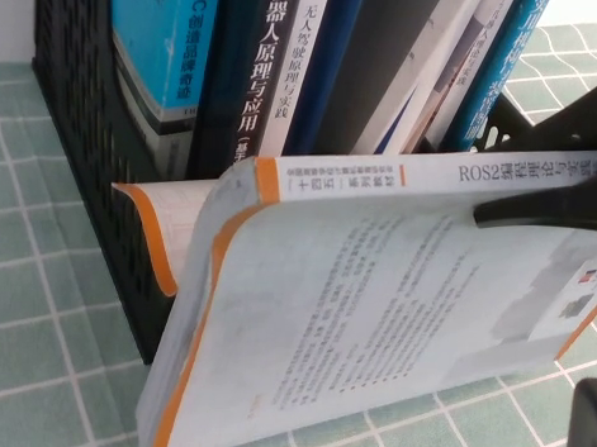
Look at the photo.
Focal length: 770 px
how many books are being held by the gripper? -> the gripper is holding one book.
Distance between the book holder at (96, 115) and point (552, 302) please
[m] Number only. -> 0.275
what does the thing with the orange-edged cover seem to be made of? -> paper
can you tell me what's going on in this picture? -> a black gripper is holding a white and orange book in front of a row of other books in a black holder, on a surface with a green tile pattern.
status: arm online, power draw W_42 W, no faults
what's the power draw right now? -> W_42 W
